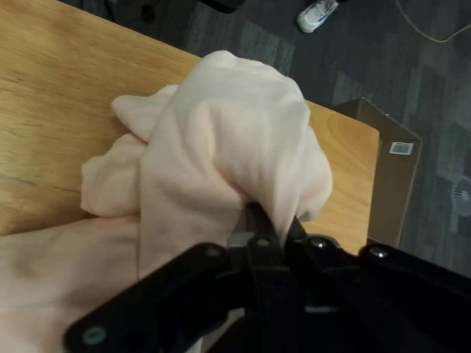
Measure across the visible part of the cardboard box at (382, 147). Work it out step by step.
True span: about 46.0 cm
Opposite edges: (371, 103), (403, 222)
Apparent span = sqrt((403 - 371)^2 + (222 - 103)^2) = 123 px
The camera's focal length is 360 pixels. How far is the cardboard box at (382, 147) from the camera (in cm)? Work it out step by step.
Distance = focal length * true span / apparent span = 360 * 46.0 / 123 = 134.6 cm
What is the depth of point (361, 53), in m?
1.703
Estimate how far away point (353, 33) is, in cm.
168.4
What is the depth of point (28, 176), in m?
0.267
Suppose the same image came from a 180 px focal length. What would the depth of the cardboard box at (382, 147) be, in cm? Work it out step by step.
Distance = focal length * true span / apparent span = 180 * 46.0 / 123 = 67.3 cm
